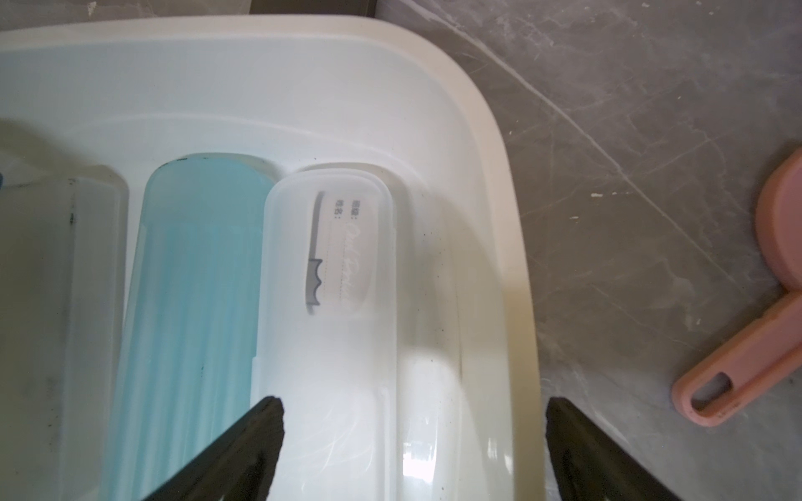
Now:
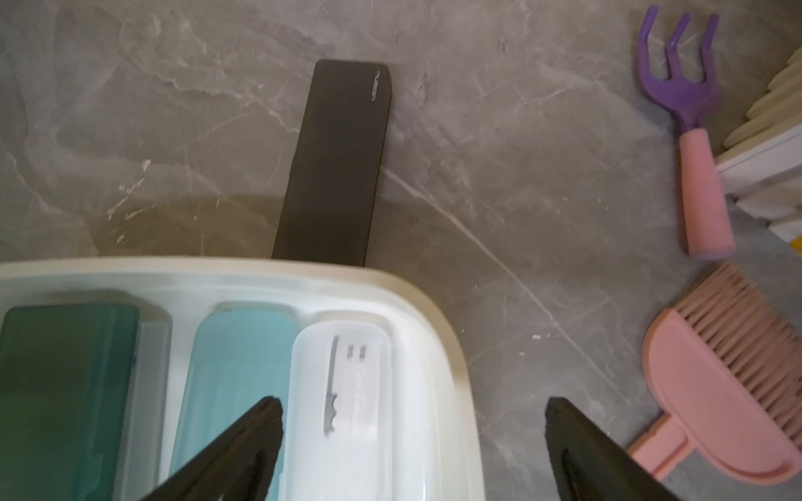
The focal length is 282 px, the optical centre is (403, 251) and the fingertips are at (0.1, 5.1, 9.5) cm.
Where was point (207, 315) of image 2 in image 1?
[160, 165]
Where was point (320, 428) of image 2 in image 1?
[301, 302]
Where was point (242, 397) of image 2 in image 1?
[203, 267]
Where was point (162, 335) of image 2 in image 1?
[113, 201]
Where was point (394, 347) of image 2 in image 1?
[398, 203]
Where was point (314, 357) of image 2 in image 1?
[292, 214]
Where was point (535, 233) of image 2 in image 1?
[598, 56]
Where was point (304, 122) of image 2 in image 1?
out of view
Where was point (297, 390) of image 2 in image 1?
[271, 254]
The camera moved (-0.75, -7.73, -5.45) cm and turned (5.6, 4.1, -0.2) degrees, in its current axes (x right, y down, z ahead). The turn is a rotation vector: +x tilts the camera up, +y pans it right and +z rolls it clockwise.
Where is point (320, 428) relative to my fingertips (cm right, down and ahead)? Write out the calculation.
Match in image 1: (301, 302)
Lens distortion: small, but non-square pixels can throw off triangulation
Depth ≈ 20.1 cm
Right of the camera ≈ -6.0 cm
Down from the camera ≈ 11.8 cm
Offset = (right, down, depth) - fingertips = (-6.0, 11.8, 20.1) - (0.1, 5.1, 9.5) = (-6.1, 6.7, 10.6) cm
Between the fingers? no
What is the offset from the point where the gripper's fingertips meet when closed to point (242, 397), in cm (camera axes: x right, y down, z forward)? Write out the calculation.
Match in image 1: (203, 267)
Lens distortion: small, but non-square pixels can throw off triangulation
Depth ≈ 20.4 cm
Right of the camera ≈ -11.8 cm
Down from the camera ≈ 9.9 cm
Offset = (right, down, depth) - fingertips = (-11.8, 9.9, 20.4) - (0.1, 5.1, 9.5) = (-11.9, 4.8, 10.9) cm
Between the fingers? no
